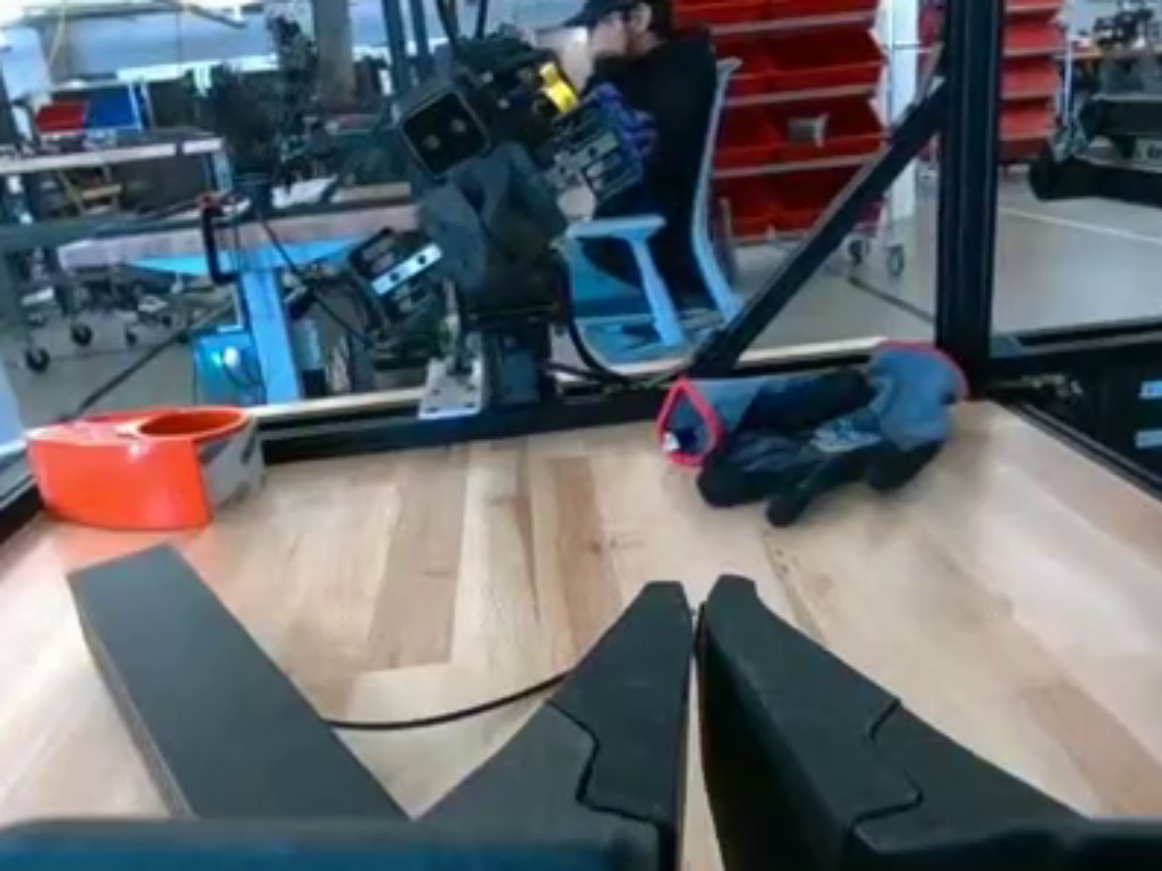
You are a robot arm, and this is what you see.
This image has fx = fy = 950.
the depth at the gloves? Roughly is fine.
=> roughly 658 mm
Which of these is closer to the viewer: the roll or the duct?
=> the duct
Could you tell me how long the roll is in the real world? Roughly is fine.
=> roughly 164 mm
